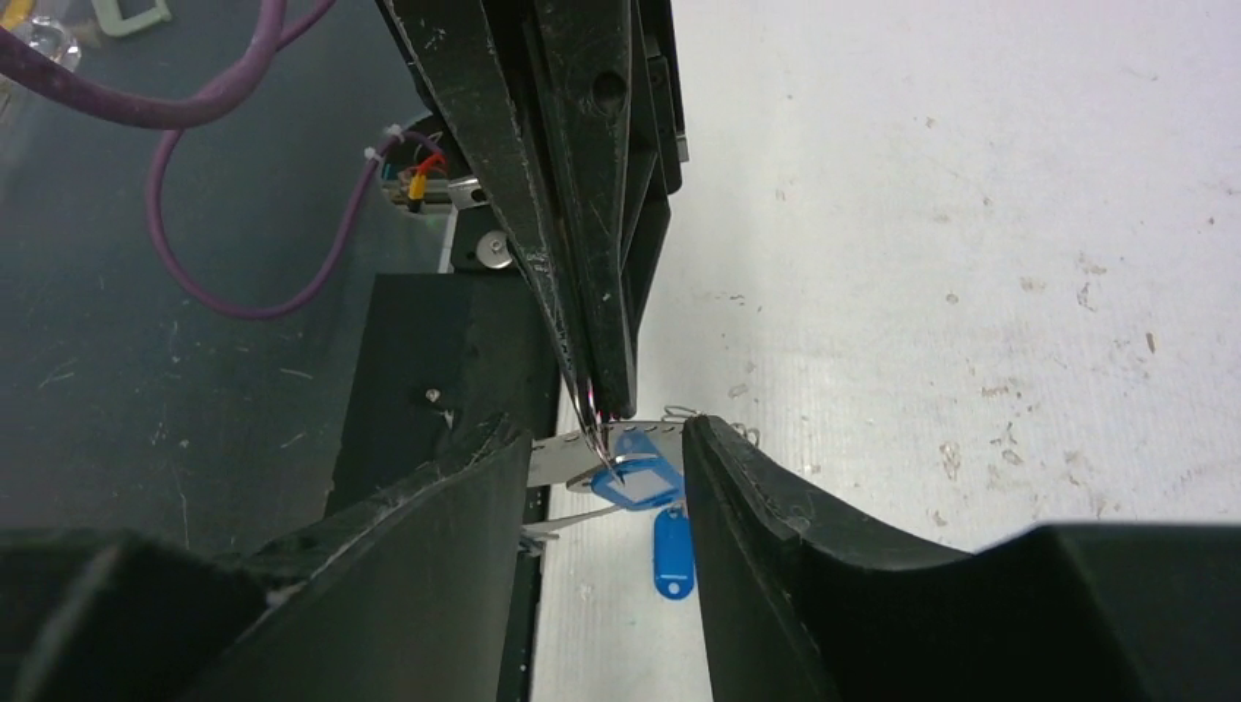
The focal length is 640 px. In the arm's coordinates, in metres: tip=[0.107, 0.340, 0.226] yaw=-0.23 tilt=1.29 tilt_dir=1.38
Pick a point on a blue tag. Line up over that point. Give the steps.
Blue tag: at (673, 544)
Where the gripper would land: (658, 543)
Offset right in the image ≈ 0.009 m
Offset up in the image ≈ -0.002 m
Image right, in the arm's axes = (cos(yaw), sin(yaw)) = (cos(-0.23), sin(-0.23)) = (0.974, -0.228)
Image up, in the arm's axes = (-sin(yaw), cos(yaw)) = (0.228, 0.974)
Move = offset right * image right + offset up * image up = 0.009 * (0.974, -0.228) + (-0.002) * (0.228, 0.974) = (0.008, -0.004) m
Goal = tip + move = (0.107, 0.340) + (0.008, -0.004) = (0.115, 0.336) m
Distance to move = sqrt(0.008^2 + (-0.004)^2) = 0.009 m
Lined up before moving (within 0.02 m)? 0.009 < 0.02, so yes
